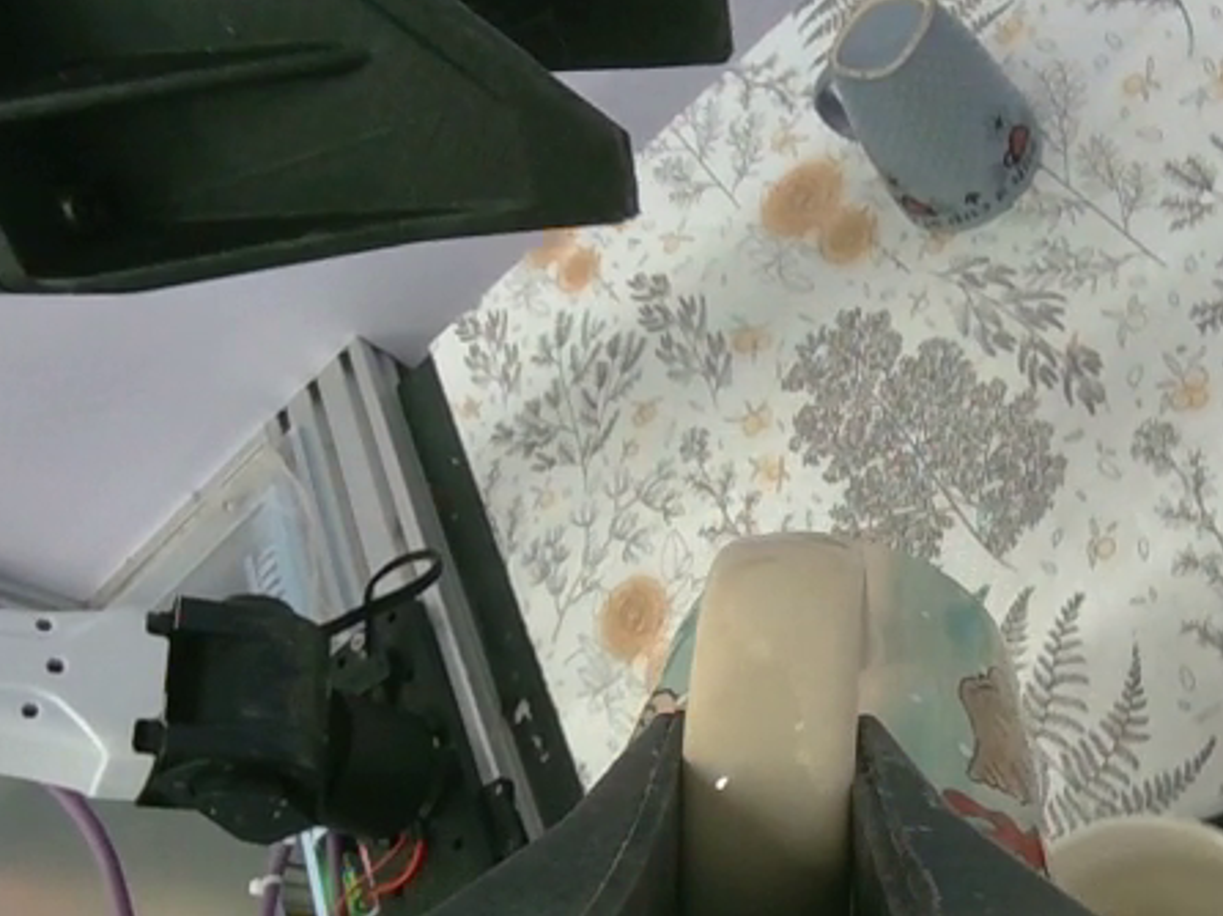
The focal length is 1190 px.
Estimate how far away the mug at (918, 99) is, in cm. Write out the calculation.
True size ≈ 10.0 cm
Edges: (850, 21), (1011, 205)
Size in pixels = sqrt((1011 - 850)^2 + (205 - 21)^2) = 244 px
Distance from the camera = focal length * true size / size in pixels = 1190 * 10.0 / 244 = 48.8 cm
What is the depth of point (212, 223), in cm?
16.1
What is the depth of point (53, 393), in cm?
69.6
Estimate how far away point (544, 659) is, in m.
0.57
